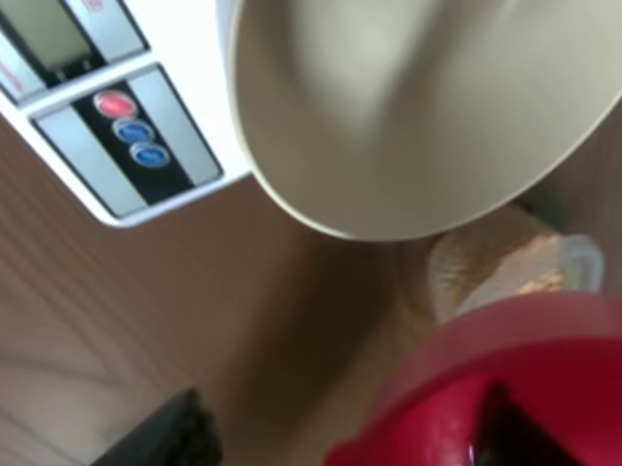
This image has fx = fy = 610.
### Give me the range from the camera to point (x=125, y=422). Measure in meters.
0.429 meters

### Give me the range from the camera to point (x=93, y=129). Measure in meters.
0.250 meters

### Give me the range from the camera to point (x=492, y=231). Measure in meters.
0.403 meters

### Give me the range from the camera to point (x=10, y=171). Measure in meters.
0.267 meters

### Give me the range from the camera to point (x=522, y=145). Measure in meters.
0.247 meters

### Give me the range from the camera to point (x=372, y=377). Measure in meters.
0.537 meters

